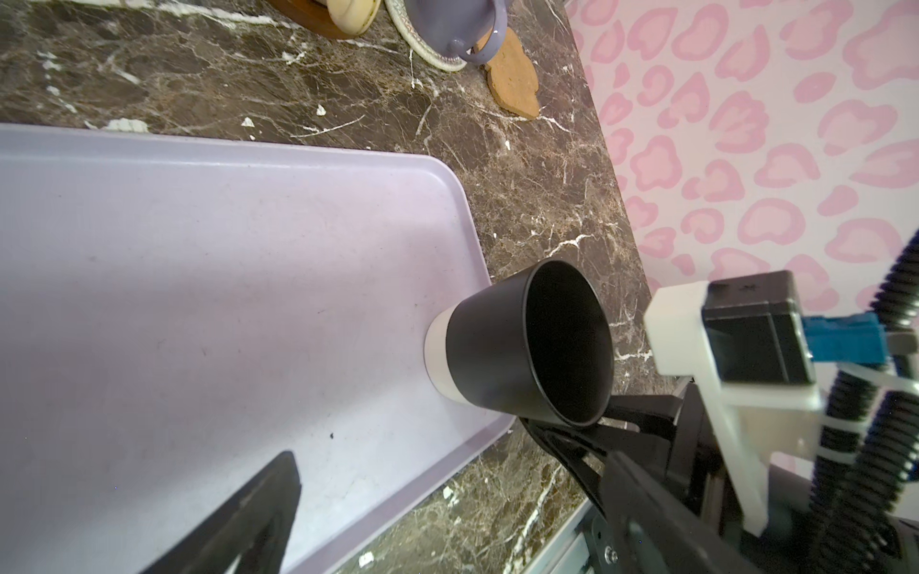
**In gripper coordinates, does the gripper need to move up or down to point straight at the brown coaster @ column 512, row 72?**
up

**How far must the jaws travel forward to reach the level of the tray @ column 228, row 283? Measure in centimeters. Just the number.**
9.5

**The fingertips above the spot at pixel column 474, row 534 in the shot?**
yes

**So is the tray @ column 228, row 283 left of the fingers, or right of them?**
left

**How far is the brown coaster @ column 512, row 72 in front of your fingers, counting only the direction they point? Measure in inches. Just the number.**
16.2

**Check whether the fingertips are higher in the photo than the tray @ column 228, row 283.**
no

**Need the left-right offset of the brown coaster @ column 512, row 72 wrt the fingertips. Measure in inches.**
3.4 to the right

